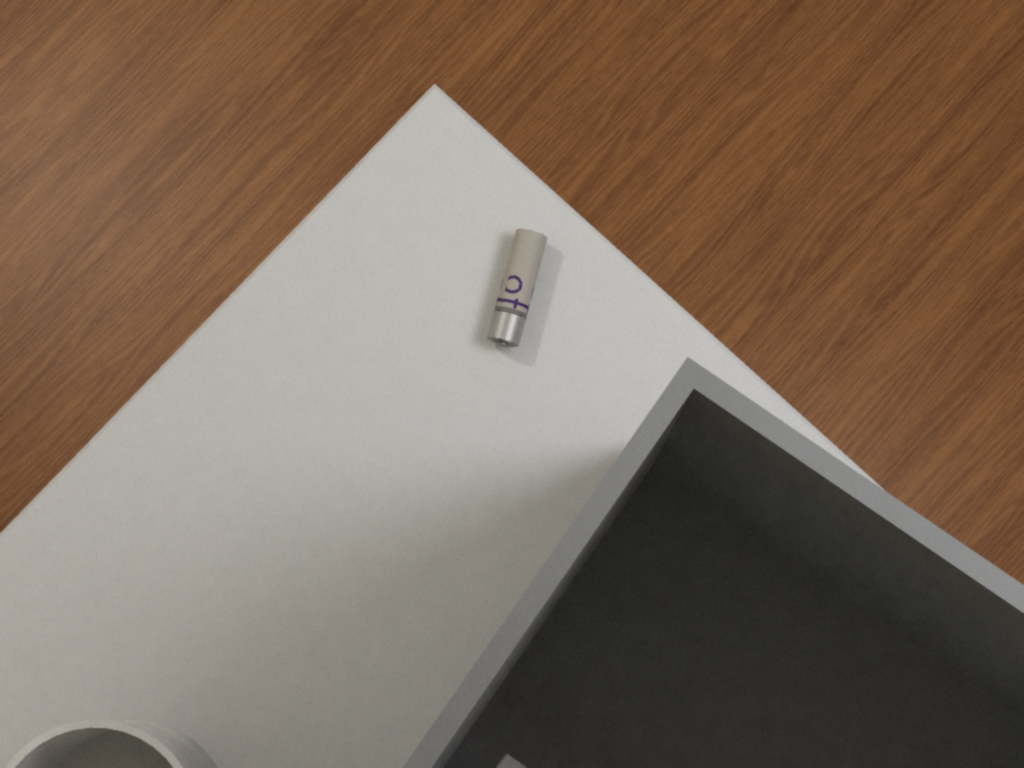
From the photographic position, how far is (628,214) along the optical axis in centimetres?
161.1

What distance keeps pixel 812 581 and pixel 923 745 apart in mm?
83

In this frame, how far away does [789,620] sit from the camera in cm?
93.6

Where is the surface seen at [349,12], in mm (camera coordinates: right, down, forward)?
(-121, -277, 1635)

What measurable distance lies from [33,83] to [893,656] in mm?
930

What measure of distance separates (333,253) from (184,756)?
23.2 cm

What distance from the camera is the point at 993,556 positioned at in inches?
61.92

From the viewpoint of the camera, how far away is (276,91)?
5.335 ft

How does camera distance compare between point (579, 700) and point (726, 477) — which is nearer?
point (726, 477)

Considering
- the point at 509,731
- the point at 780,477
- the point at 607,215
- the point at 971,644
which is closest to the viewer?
the point at 780,477

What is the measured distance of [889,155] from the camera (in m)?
1.618

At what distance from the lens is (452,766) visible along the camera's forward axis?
926mm

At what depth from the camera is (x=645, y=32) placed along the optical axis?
1633 millimetres

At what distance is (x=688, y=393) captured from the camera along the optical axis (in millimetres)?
731

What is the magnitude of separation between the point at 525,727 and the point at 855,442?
0.708 metres

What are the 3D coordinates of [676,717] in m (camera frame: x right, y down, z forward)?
(0.070, 0.141, 0.929)

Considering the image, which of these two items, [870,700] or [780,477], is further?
[870,700]
